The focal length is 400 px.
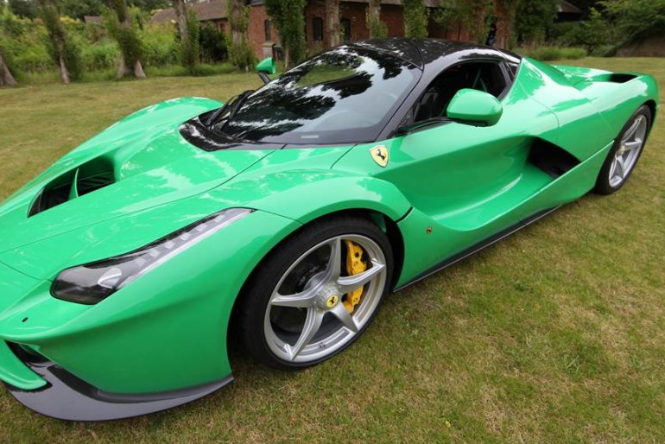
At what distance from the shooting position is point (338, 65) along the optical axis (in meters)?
2.25

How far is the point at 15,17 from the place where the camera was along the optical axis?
2015 centimetres

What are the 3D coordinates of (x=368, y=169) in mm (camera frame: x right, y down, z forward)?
(148, -218, 1621)

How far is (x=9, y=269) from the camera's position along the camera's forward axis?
1.31 m

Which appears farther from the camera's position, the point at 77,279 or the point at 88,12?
the point at 88,12

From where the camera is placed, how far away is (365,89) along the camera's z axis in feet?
6.38

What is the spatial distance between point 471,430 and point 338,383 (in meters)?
0.50

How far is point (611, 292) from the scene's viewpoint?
2056 mm

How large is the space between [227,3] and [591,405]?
14868 mm

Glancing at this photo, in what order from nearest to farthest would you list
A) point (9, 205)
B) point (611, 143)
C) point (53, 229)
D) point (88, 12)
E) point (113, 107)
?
point (53, 229), point (9, 205), point (611, 143), point (113, 107), point (88, 12)

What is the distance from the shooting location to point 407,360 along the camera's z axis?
168 cm

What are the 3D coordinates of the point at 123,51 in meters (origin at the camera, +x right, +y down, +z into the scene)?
(-6.33, -5.20, 11.85)

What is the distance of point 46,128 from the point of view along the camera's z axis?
5631 millimetres

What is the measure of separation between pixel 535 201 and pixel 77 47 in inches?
545

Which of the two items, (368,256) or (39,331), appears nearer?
(39,331)

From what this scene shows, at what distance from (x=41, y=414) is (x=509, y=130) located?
2.28 m

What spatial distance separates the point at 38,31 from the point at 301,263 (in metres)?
18.8

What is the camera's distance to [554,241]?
8.17 feet

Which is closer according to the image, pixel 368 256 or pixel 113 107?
pixel 368 256

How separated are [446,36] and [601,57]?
1037 cm

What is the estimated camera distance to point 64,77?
1132 centimetres

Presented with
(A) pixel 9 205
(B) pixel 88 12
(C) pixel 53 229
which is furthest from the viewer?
(B) pixel 88 12

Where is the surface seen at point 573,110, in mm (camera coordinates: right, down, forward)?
(1487, -694, 2396)
